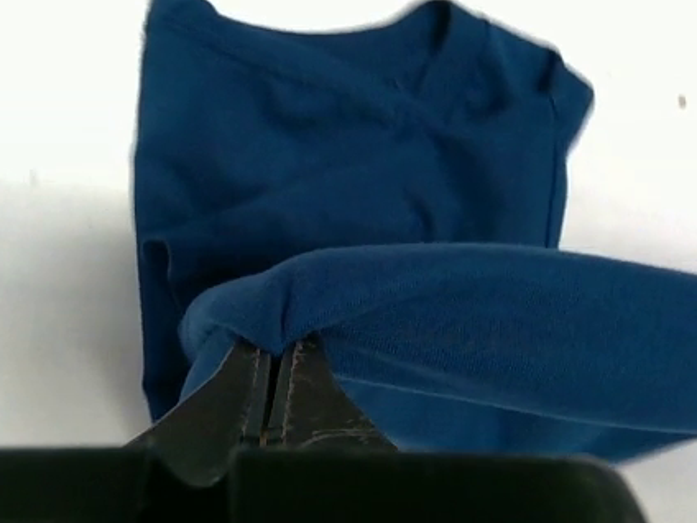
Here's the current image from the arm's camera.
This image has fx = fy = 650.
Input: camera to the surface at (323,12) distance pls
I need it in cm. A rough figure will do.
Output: It's 29 cm away.
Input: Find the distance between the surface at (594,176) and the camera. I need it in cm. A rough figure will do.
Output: Looks like 37 cm.
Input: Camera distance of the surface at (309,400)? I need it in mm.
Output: It's about 96 mm away.
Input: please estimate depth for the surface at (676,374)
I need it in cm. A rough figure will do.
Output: About 17 cm from the camera.
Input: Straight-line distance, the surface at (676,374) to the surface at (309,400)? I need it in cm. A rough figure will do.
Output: I get 12 cm.
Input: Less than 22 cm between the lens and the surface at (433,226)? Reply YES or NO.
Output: NO
